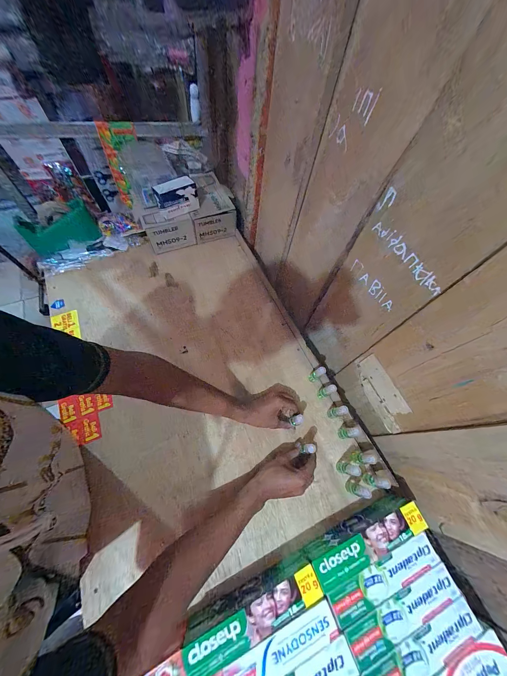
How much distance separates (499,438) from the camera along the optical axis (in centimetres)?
30.5

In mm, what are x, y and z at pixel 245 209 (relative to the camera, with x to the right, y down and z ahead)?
(-28, -432, 764)

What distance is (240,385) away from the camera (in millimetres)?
589

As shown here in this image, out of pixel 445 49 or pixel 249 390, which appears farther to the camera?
pixel 249 390

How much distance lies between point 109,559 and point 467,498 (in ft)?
2.11

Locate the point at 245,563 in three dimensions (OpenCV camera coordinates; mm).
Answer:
(-15, 435, 439)

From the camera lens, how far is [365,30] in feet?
1.08

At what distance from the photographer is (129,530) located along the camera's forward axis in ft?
1.47

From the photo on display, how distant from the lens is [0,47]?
1.585 feet

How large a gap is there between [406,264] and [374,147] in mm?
202

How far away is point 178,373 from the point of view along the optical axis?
1.371ft

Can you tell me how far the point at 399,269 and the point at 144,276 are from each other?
674 mm

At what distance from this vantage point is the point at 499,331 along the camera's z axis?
0.28m

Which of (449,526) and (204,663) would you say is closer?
(204,663)

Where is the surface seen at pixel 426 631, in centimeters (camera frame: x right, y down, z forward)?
(27.6, 46.8, 36.2)

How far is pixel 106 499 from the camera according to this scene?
0.47 metres

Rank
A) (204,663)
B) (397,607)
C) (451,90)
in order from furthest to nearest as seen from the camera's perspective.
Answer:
(397,607)
(204,663)
(451,90)

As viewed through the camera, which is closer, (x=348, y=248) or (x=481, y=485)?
(x=481, y=485)

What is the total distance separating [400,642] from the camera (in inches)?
13.96

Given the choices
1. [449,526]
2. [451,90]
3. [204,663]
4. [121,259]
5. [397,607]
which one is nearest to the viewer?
[451,90]

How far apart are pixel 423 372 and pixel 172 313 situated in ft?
2.00

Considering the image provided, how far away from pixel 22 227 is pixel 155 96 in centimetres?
70.2

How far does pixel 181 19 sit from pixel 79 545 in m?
1.02
